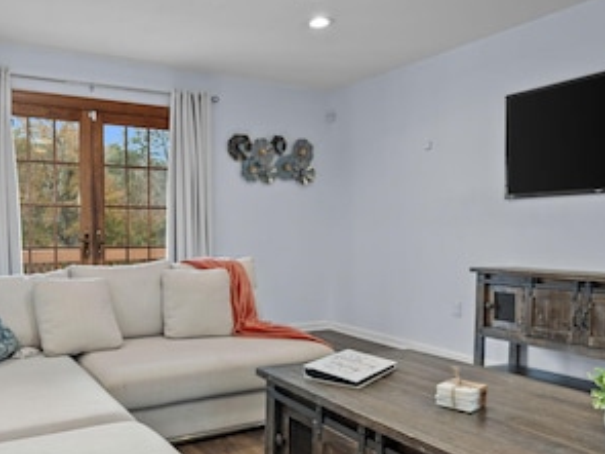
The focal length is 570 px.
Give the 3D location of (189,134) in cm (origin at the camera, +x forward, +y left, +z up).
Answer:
(499, 103, 81)

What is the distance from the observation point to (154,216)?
5005mm

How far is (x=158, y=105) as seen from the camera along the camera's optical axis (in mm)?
4964

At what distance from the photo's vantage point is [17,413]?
188cm

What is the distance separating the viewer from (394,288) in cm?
535

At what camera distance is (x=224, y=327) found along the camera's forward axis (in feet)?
11.1

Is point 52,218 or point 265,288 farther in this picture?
point 265,288

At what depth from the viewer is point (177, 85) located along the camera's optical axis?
197 inches

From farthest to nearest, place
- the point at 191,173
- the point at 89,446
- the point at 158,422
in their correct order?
1. the point at 191,173
2. the point at 158,422
3. the point at 89,446

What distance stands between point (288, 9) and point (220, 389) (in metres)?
2.43

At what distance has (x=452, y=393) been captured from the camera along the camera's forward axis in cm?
182

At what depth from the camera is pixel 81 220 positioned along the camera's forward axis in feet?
15.1

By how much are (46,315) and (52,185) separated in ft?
6.36

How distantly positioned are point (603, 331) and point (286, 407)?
6.94ft

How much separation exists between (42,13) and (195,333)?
2.33m

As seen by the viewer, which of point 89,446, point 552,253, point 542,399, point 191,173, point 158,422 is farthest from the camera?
point 191,173

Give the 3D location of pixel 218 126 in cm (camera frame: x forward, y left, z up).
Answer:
(527, 82, 93)

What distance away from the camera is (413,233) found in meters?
5.19

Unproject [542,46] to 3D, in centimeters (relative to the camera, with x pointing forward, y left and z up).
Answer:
(422, -160, 123)

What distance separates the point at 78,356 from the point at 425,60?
3.76 meters

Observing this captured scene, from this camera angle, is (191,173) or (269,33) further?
(191,173)

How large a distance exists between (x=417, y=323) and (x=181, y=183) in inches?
94.8

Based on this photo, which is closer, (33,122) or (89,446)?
(89,446)
